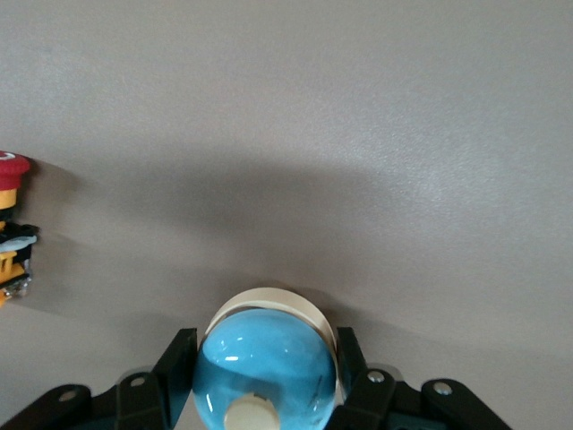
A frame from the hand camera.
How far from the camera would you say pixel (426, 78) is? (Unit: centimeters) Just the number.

15.3

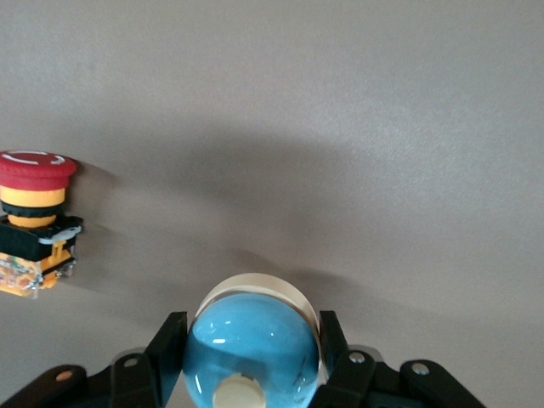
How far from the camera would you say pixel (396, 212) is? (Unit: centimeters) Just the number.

17.9

